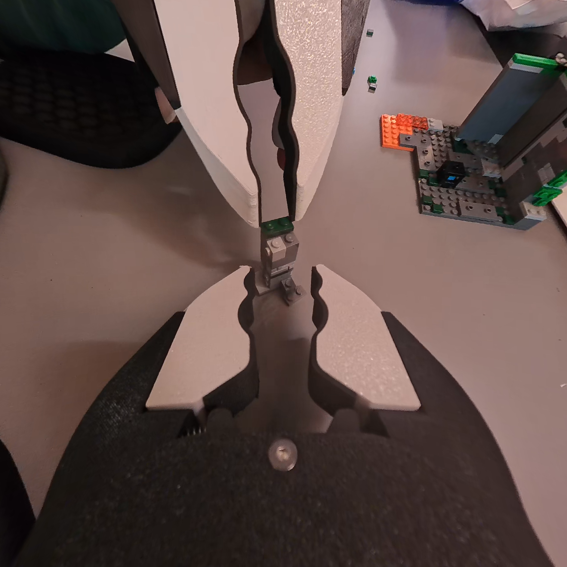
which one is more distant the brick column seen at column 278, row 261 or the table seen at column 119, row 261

table

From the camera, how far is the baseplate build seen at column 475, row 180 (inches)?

9.0

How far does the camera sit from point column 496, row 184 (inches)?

9.0

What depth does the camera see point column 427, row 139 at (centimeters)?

24.8

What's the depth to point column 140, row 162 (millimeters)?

211

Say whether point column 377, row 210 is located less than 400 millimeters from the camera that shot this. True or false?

true

